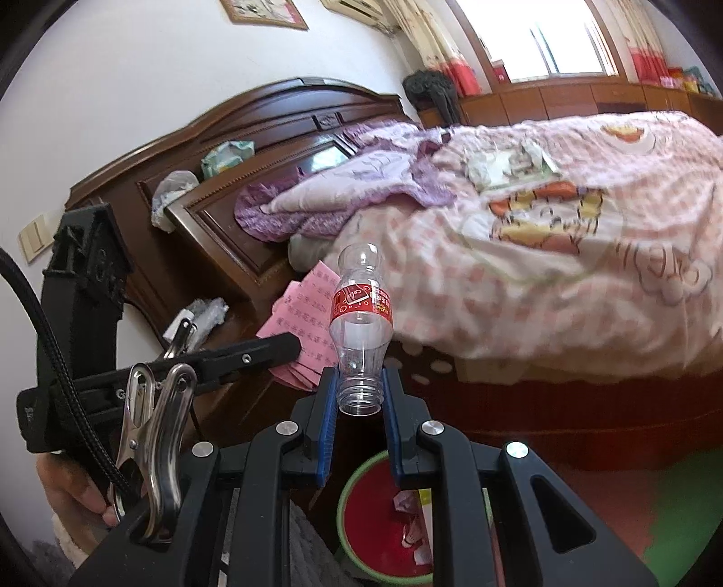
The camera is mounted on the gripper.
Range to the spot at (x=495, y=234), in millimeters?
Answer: around 353 millimeters
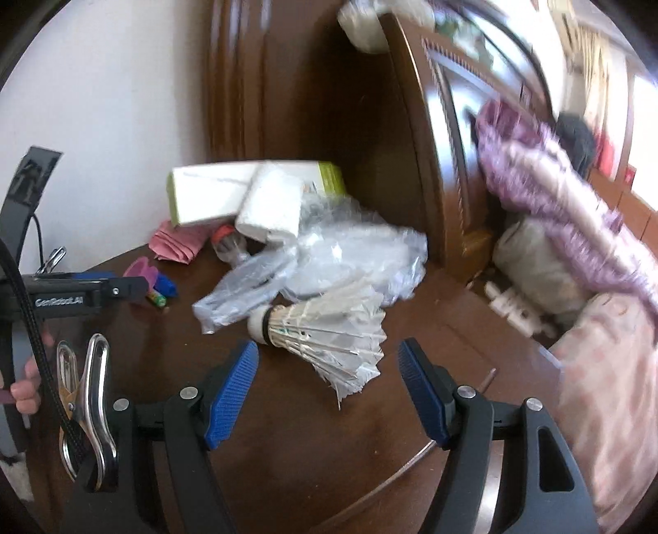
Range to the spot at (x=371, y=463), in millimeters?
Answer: around 108 millimeters
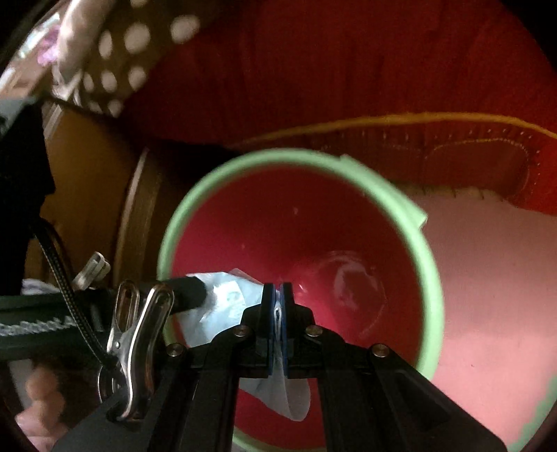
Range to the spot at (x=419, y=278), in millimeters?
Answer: around 88 millimeters
